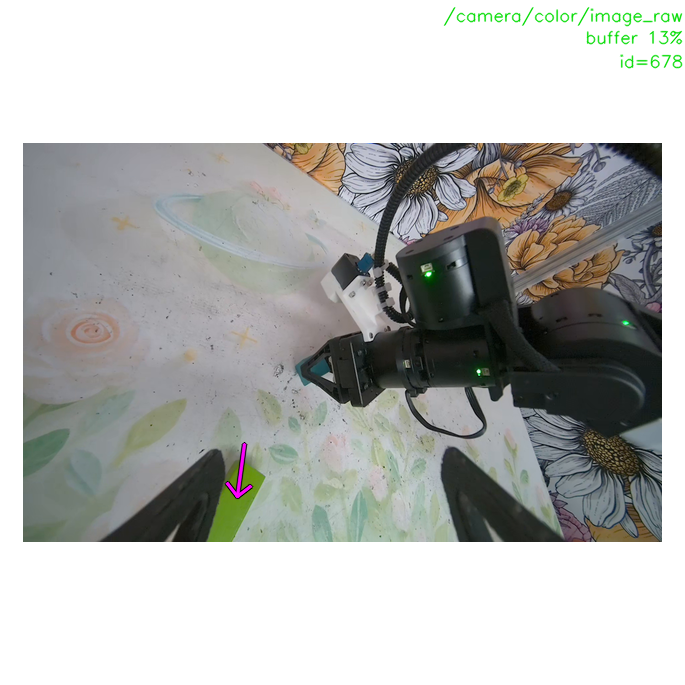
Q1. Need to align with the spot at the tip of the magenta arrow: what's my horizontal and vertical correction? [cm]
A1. 9 left / 12 down

